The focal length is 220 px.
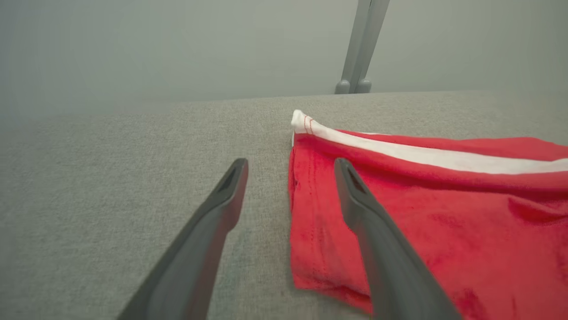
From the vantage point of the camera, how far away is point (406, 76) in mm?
601

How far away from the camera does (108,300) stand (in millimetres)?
116

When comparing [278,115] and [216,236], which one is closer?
[216,236]

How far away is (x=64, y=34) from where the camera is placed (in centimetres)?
40.4

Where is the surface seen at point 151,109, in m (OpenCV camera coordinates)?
(-0.161, -0.054, 0.260)

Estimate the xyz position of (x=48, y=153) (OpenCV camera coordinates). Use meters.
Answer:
(-0.233, 0.000, 0.200)

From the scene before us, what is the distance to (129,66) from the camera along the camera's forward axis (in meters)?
0.47

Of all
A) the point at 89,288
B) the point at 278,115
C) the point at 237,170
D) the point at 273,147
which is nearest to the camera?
the point at 237,170

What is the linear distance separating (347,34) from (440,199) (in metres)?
0.47

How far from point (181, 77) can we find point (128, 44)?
0.390ft

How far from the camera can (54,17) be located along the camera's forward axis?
1.252 ft

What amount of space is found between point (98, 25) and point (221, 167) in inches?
18.31

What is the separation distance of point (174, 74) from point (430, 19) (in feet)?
2.04

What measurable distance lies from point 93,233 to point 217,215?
0.13 meters

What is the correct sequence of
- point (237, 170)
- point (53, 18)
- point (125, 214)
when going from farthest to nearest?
point (53, 18) > point (125, 214) > point (237, 170)

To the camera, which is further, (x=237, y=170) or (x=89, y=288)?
(x=89, y=288)

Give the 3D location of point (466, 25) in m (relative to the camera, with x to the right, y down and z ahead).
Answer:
(0.455, -0.321, 0.514)

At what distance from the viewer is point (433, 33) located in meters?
0.52

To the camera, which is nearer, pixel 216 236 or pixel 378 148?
pixel 216 236

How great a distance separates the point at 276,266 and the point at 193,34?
486 millimetres

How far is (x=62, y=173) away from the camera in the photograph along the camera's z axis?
0.18 meters

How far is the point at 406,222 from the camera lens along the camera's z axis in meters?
0.14

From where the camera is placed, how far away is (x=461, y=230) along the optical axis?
136 millimetres
